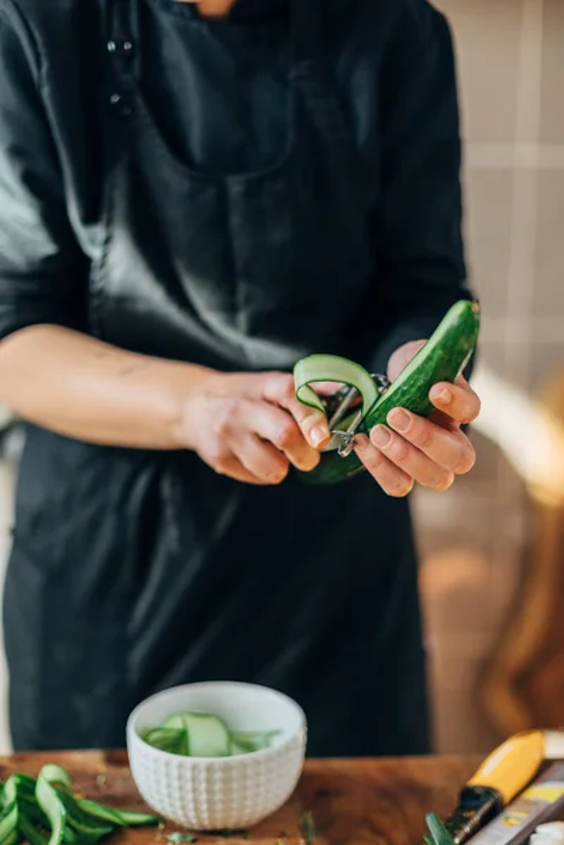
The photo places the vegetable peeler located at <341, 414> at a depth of 130 cm.
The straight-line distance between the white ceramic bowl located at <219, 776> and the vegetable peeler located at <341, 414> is 29 cm.
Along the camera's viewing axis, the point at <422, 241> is 158 cm out.
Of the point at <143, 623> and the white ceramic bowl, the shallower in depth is the white ceramic bowl.
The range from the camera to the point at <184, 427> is 143 cm.
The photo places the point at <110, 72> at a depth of 149 cm.
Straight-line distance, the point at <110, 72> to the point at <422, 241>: 33 cm.
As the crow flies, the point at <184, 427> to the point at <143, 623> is 26 cm.
